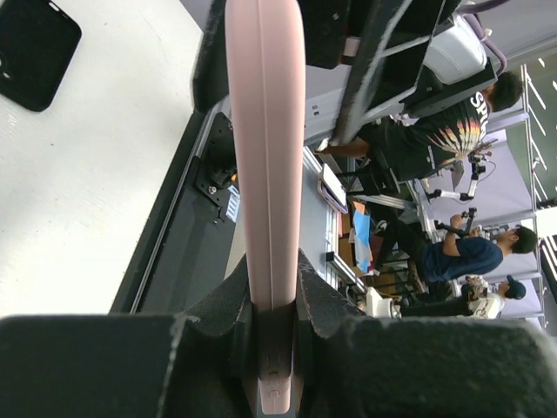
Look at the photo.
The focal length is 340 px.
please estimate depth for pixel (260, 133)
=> 6.1 centimeters
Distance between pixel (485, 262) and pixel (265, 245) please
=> 319.5 centimeters
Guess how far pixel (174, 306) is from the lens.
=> 47.2 centimeters
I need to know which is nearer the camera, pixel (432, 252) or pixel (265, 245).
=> pixel (265, 245)
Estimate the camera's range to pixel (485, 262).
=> 277.0 centimeters
